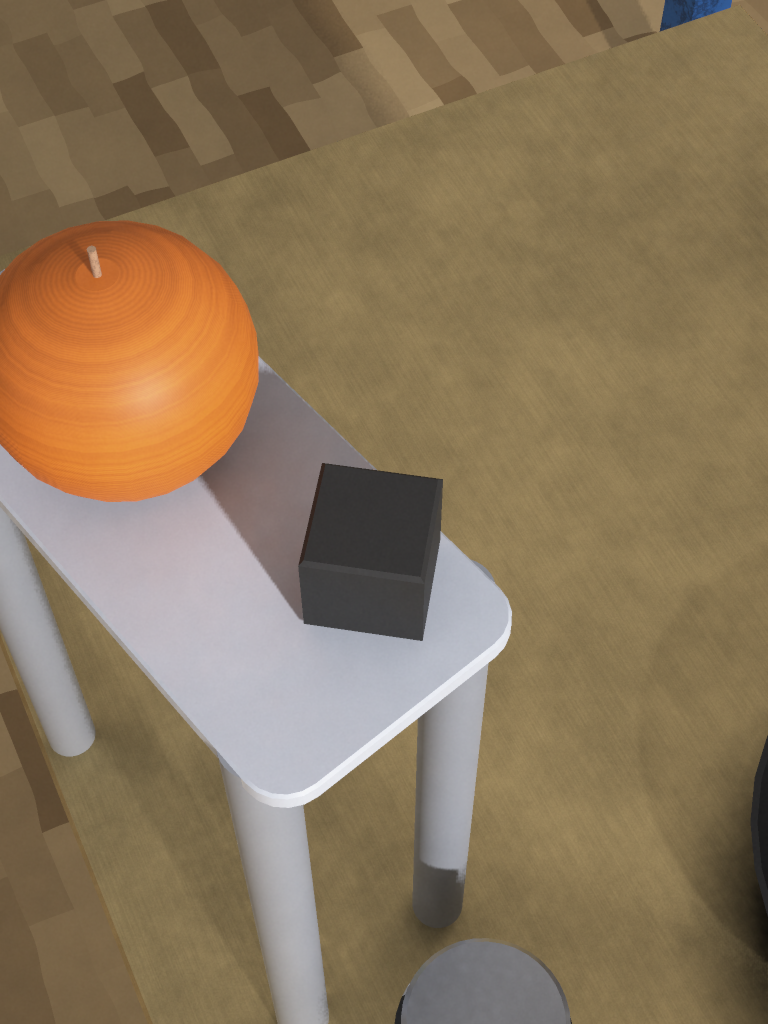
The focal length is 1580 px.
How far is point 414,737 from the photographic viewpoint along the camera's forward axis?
74.6 centimetres

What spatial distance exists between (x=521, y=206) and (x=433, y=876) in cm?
44.2

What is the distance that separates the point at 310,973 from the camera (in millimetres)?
595

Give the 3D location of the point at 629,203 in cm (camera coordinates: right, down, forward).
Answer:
(14.5, -18.2, 93.3)

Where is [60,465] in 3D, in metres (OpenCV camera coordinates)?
(-0.091, -0.013, 0.444)

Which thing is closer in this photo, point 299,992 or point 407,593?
point 407,593

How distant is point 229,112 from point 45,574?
4.685 feet

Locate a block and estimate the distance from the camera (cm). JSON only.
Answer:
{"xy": [371, 551], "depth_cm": 43.5}

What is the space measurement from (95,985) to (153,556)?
3.614ft

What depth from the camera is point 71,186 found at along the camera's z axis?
80.08 inches

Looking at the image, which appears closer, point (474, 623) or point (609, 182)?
point (474, 623)

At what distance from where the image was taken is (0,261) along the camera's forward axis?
2.989ft

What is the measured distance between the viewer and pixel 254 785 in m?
0.436

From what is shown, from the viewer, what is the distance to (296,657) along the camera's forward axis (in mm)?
457

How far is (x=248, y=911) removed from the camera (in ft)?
2.297

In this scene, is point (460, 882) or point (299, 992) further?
point (460, 882)

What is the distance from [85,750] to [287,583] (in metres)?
0.307

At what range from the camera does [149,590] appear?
47.0cm
